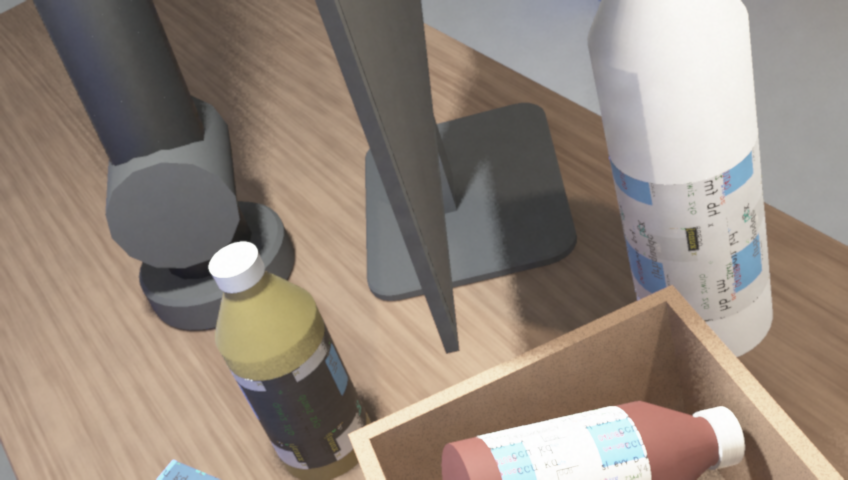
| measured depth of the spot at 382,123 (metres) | 0.509 |
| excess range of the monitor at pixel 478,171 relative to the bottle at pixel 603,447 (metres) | 0.410 |
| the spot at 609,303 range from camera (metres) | 0.774 |
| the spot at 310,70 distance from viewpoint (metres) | 1.152 |
